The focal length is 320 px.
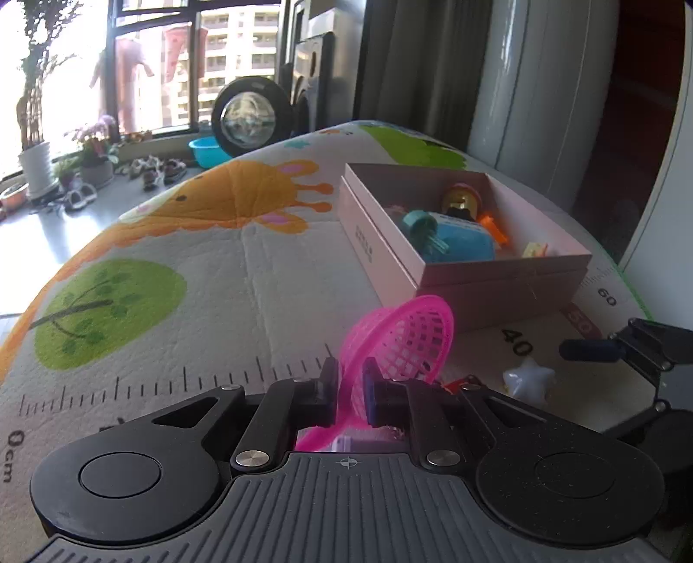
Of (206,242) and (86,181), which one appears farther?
(86,181)

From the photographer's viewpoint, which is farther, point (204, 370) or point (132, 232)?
point (132, 232)

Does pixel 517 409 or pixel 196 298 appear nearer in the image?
pixel 517 409

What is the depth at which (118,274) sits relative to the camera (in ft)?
0.843

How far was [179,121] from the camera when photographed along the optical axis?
206.7 cm

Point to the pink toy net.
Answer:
(400,341)

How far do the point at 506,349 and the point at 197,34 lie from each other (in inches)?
105.55

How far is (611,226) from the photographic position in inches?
29.64

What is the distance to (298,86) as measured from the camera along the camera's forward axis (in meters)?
1.321

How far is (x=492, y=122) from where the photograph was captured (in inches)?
25.62

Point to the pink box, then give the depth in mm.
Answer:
(458, 277), 207 mm

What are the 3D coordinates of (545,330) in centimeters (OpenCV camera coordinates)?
(18.3, 4.1, 26.0)

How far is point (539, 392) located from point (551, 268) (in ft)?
0.356

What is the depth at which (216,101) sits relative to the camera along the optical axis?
1479 millimetres

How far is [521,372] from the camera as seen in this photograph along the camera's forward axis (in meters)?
0.195

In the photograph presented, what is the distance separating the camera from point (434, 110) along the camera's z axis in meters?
0.744

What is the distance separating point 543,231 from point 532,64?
49.7 centimetres

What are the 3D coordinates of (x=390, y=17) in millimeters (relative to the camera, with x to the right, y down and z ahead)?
(109, -698, 622)

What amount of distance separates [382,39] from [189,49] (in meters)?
1.992

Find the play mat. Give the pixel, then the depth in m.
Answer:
(173,312), 0.230 m
